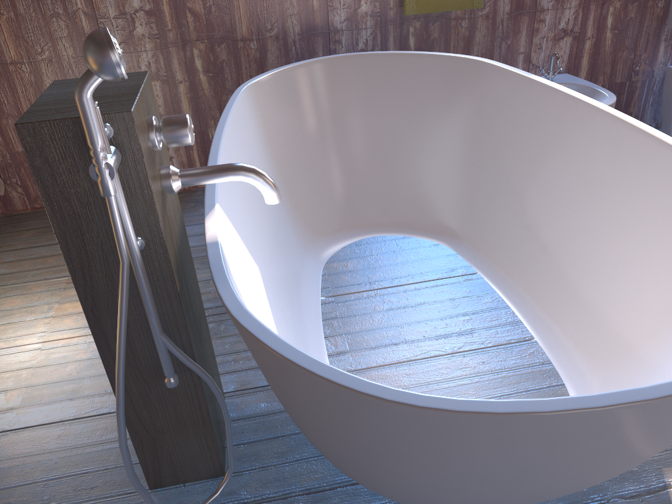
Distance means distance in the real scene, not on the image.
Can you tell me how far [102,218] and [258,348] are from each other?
15.2 inches

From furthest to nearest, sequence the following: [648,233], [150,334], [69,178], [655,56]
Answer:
1. [655,56]
2. [648,233]
3. [150,334]
4. [69,178]

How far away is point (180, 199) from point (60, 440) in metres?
1.47

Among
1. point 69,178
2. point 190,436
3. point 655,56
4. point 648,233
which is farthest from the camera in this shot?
point 655,56

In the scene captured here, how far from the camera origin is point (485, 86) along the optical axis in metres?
2.21

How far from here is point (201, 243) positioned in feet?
8.11

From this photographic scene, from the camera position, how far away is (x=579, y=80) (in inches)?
112

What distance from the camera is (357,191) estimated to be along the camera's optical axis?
2.49 meters

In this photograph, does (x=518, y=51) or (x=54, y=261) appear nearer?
(x=54, y=261)

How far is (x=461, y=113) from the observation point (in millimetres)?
2316

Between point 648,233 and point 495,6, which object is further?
point 495,6

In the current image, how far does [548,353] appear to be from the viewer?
1777 mm

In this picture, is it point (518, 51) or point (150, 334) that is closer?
point (150, 334)

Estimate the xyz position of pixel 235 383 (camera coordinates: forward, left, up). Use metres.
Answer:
(1.76, 0.30, -0.40)

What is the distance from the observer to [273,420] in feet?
5.33

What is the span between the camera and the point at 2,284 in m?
2.30

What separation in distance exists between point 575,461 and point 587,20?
2.55 meters

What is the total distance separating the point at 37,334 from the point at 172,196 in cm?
109

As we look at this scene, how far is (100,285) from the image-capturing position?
44.6 inches

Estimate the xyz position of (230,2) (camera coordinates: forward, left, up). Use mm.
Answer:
(2545, 461, 1092)

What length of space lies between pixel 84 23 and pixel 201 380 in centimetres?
191

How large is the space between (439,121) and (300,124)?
565 millimetres

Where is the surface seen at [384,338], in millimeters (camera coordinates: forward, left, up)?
(1887, -156, -280)
